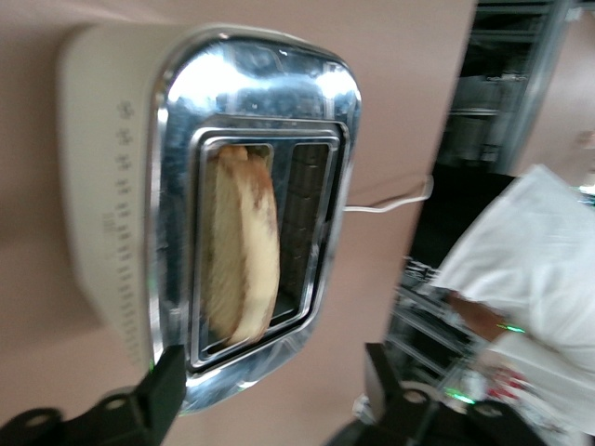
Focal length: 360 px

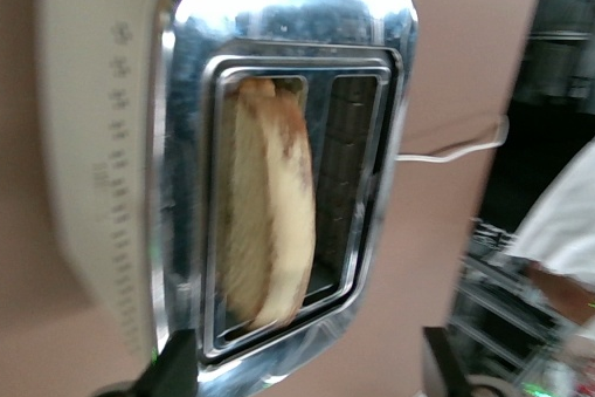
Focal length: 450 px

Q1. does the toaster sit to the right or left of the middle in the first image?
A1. left

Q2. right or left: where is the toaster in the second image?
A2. left

